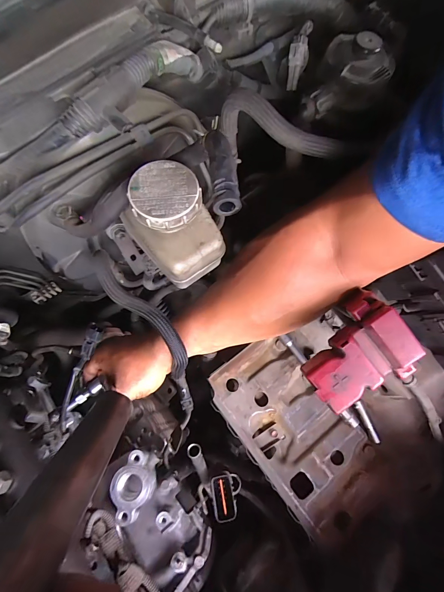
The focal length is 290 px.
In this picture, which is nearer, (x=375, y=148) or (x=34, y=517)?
(x=34, y=517)

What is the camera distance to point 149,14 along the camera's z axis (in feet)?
0.825

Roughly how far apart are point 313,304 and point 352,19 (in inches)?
12.75

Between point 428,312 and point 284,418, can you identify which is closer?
point 428,312

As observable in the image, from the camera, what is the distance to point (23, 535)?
120 millimetres

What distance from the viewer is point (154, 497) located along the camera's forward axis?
0.336m

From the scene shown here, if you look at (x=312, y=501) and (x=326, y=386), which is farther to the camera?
(x=312, y=501)

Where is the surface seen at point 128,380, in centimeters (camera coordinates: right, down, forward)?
(-10.5, 9.5, 32.9)

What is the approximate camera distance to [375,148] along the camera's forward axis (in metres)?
0.273

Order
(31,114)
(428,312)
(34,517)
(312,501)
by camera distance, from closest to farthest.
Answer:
(34,517) → (31,114) → (428,312) → (312,501)

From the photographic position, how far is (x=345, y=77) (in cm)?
27.6

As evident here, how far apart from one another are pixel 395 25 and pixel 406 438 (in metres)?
0.506

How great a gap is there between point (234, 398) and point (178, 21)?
432mm

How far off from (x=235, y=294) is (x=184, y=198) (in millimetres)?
115

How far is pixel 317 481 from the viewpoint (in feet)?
1.341

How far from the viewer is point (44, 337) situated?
44.1cm

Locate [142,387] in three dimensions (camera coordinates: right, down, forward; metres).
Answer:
(-0.091, 0.105, 0.336)

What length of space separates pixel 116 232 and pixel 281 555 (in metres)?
0.472

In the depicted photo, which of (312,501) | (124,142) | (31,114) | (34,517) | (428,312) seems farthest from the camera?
(312,501)

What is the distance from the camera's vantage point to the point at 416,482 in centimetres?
42.7

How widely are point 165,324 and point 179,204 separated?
11.9 centimetres

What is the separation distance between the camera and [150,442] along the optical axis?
0.418m

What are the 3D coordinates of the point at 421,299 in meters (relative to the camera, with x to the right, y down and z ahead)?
(0.204, 0.003, 0.298)
